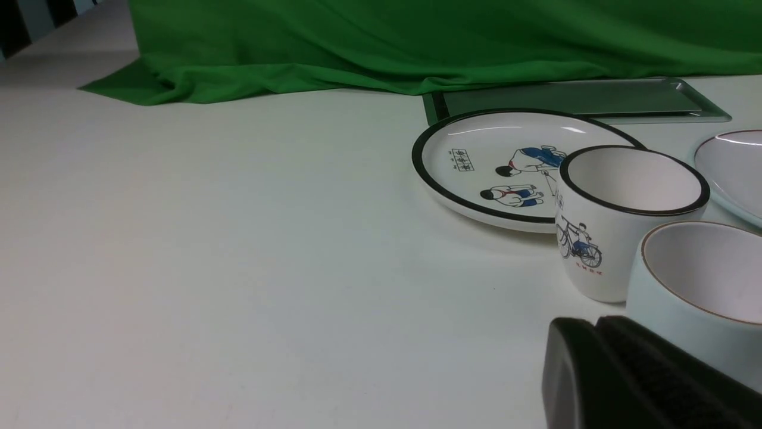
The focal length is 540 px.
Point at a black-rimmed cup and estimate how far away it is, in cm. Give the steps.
Location: (631, 189)
Edges: (563, 263), (663, 154)
Size in the image = √((663 − 563)² + (263 − 154)²) = 148 px
True size ≈ 8.6 cm
Depth = focal length × true size ÷ size in the image = 540 × 8.6 ÷ 148 = 31.4 cm
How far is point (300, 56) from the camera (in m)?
0.61
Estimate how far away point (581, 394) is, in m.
0.09
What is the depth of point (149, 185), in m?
0.45
